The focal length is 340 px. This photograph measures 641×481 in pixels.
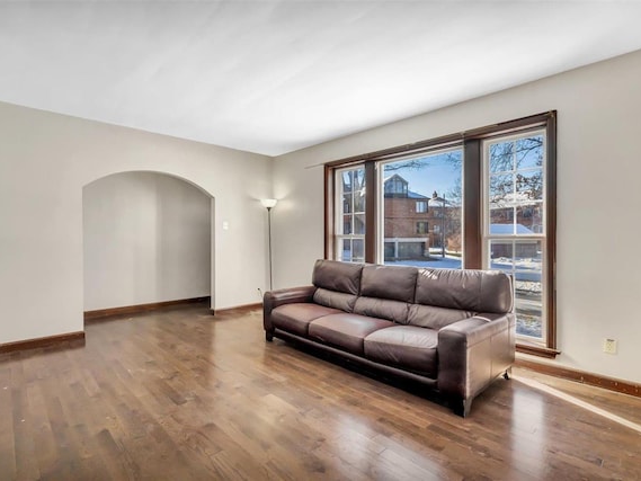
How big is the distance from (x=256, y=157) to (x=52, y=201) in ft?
9.93

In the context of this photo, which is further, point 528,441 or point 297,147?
point 297,147

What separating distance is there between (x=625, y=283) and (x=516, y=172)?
1.31 m

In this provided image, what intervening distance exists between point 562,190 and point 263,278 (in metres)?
4.63

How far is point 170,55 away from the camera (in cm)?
276

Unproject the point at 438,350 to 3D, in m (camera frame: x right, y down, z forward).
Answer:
(0.86, 0.80, 2.44)

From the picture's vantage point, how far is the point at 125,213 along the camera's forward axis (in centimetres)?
555

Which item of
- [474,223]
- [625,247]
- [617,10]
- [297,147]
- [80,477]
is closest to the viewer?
[80,477]

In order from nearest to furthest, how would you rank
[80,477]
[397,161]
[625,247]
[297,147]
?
[80,477], [625,247], [397,161], [297,147]

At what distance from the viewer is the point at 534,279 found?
3232 millimetres

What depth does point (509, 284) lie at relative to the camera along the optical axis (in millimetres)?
2953

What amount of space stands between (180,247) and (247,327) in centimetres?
239

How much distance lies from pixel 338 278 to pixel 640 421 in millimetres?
2830

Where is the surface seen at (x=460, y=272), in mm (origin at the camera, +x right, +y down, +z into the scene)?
(1355, 306, 3247)

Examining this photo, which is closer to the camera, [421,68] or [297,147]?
[421,68]

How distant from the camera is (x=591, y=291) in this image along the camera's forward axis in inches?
111

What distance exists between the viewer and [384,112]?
12.9 ft

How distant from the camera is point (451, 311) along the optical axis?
3.16 metres

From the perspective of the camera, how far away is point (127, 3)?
2145 mm

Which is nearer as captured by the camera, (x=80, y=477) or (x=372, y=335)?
(x=80, y=477)

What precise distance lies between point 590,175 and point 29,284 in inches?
227

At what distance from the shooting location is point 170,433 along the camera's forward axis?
2.15 metres

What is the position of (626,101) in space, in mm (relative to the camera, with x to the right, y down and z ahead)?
(2451, -1109, 2670)
